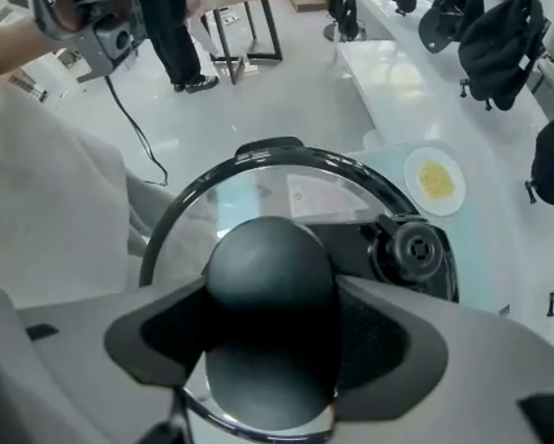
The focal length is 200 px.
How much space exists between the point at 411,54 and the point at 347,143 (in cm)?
66.3

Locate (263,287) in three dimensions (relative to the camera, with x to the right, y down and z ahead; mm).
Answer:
(-7, 33, 101)

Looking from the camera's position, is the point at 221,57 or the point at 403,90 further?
the point at 221,57

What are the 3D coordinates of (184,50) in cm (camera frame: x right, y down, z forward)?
(-67.3, -118.0, 97.5)

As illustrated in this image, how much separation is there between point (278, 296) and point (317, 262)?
2.6 cm

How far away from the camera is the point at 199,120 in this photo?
126.0 cm

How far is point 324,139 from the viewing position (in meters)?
1.126

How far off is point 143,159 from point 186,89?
2.218 feet

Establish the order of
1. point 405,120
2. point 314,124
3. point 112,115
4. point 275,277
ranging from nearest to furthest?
point 275,277, point 405,120, point 314,124, point 112,115

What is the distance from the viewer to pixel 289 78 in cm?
124.3

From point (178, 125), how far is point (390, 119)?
1448 mm

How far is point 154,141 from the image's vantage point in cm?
128.1

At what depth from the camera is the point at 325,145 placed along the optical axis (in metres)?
1.120

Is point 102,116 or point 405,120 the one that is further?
point 102,116

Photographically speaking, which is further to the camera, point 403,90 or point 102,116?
point 102,116

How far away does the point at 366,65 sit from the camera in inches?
37.56

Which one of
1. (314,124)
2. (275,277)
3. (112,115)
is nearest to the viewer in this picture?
(275,277)

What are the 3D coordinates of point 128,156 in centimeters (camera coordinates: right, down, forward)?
(-120.3, -47.4, 129.0)

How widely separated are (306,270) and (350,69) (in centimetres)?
138.8

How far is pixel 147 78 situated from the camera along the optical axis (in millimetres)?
1445

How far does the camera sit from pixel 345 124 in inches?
44.35

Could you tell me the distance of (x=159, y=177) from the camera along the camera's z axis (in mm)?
1220

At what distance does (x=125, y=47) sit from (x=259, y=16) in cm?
238.9
